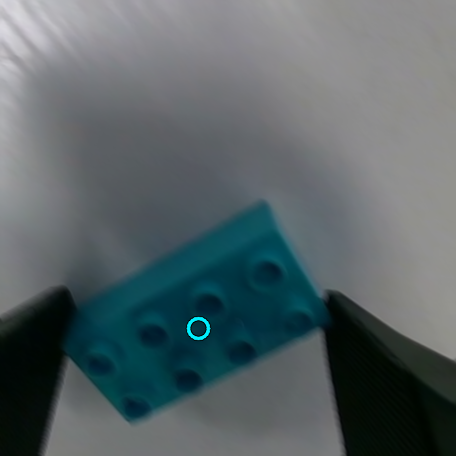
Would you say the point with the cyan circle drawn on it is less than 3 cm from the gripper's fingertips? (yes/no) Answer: yes
